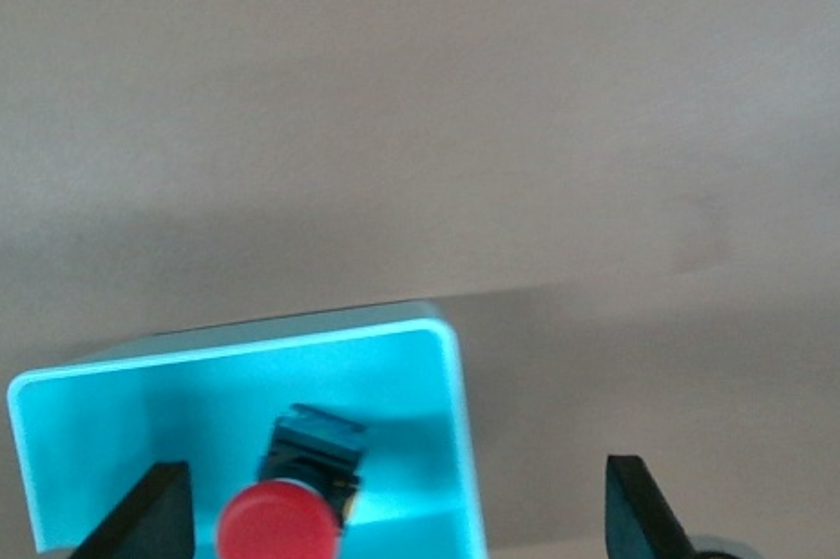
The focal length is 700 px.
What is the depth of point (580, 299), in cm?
29.5
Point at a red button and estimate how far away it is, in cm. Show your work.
Pixel: (279, 536)
Edges: (218, 532), (337, 549)
Apparent span = √((337 - 218)² + (549 - 532)²) = 120 px
Actual span ≈ 3.6 cm
Depth = focal length · actual span / apparent span = 700 · 3.6 / 120 = 21.0 cm
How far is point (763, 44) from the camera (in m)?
0.284
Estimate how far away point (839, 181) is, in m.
0.290
